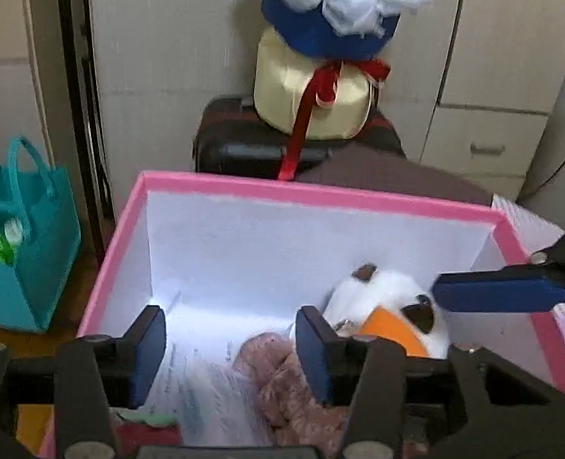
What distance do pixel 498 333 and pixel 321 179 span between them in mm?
243

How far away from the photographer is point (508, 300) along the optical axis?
0.165 metres

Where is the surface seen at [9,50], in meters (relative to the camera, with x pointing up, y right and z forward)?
(0.378, -0.569, 0.832)

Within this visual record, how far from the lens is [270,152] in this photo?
2.350 ft

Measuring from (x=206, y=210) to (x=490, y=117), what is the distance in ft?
3.078

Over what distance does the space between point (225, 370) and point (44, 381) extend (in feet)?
0.442

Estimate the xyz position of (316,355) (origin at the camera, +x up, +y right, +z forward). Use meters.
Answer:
(-0.033, 0.009, 0.122)

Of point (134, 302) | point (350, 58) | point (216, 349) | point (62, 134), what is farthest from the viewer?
point (62, 134)

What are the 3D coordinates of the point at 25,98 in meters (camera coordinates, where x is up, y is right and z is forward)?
(0.289, -0.562, 0.910)

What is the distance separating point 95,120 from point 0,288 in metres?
0.387

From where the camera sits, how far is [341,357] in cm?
11.4

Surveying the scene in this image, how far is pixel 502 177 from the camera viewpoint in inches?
44.08

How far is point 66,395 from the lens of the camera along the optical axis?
76 millimetres

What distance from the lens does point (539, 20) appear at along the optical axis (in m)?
0.834

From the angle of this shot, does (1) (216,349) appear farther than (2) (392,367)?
Yes

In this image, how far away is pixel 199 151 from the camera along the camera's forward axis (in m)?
0.736

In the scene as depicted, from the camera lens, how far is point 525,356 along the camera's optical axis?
205mm

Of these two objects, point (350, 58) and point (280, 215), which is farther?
point (350, 58)

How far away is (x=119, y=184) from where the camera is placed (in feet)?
3.218

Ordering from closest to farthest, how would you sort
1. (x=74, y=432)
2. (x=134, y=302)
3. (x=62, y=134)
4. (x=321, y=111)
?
(x=74, y=432), (x=134, y=302), (x=321, y=111), (x=62, y=134)

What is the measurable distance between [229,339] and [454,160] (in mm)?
917

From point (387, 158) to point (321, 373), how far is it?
0.423m
